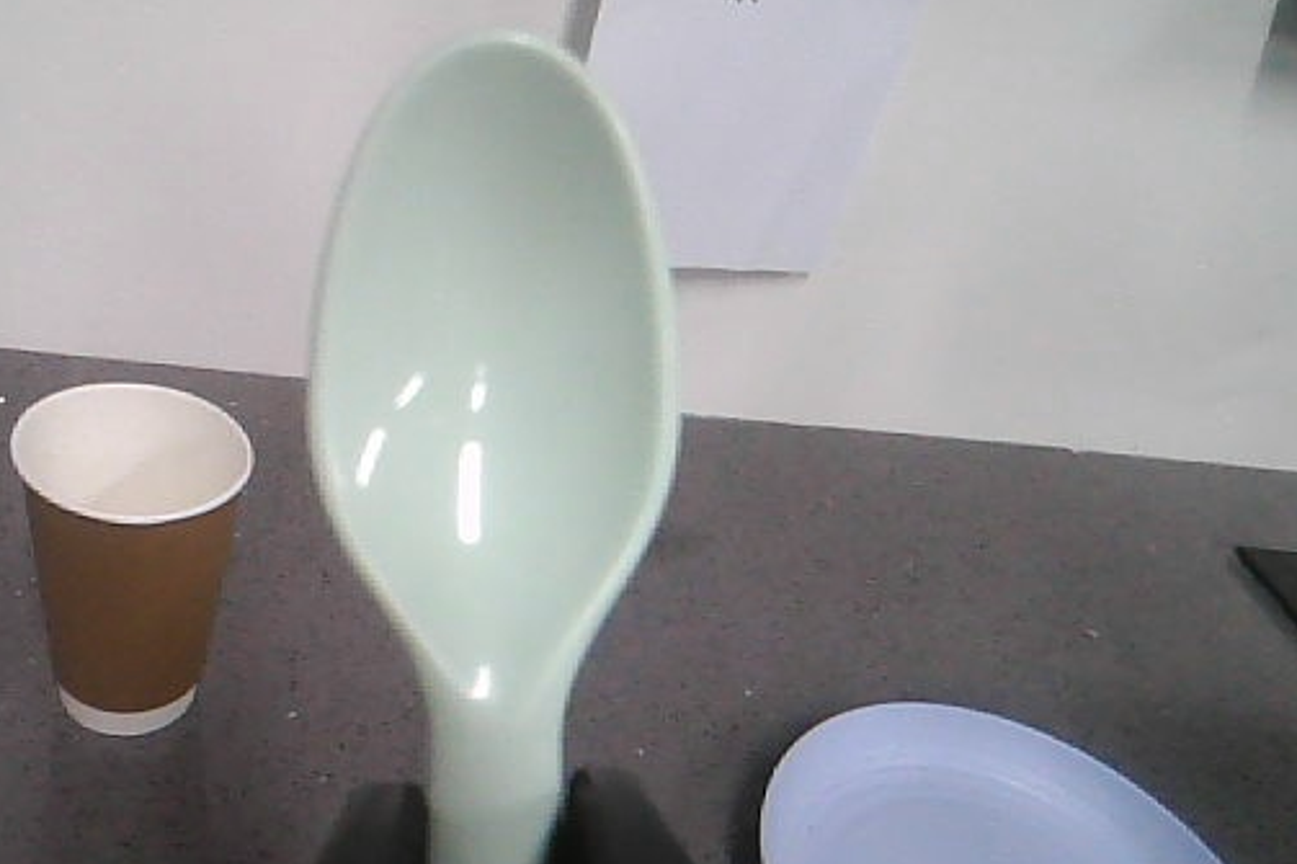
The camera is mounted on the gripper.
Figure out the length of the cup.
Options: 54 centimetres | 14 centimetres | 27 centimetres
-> 14 centimetres
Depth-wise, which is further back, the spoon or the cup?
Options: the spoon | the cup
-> the cup
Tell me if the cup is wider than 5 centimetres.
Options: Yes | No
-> Yes
